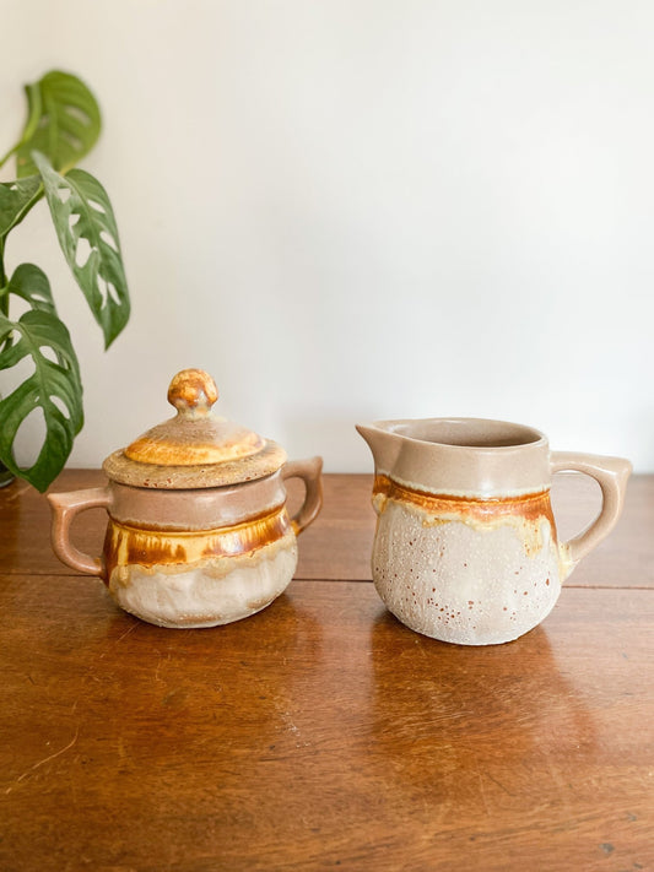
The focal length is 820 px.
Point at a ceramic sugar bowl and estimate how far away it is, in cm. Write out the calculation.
Position in the image: (193, 516)
Opposite edges: (97, 575), (318, 458)
Size in pixels = √((318 - 97)² + (575 - 458)²) = 250 px
Actual size ≈ 13.2 cm
Distance from the camera = focal length × actual size / size in pixels = 820 × 13.2 / 250 = 43.3 cm
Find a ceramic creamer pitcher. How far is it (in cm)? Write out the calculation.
Position in the image: (475, 524)
Opposite edges: (377, 519), (607, 531)
Size in pixels = √((607 - 377)² + (531 - 519)²) = 230 px
Actual size ≈ 11.6 cm
Distance from the camera = focal length × actual size / size in pixels = 820 × 11.6 / 230 = 41.4 cm
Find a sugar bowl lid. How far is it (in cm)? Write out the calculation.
Position in the image: (194, 445)
Opposite edges: (107, 458), (279, 445)
Size in pixels = √((279 - 107)² + (458 - 445)²) = 172 px
Actual size ≈ 9.1 cm
Distance from the camera = focal length × actual size / size in pixels = 820 × 9.1 / 172 = 43.4 cm
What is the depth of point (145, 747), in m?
0.35
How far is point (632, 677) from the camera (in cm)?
39.9
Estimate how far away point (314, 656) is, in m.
0.42
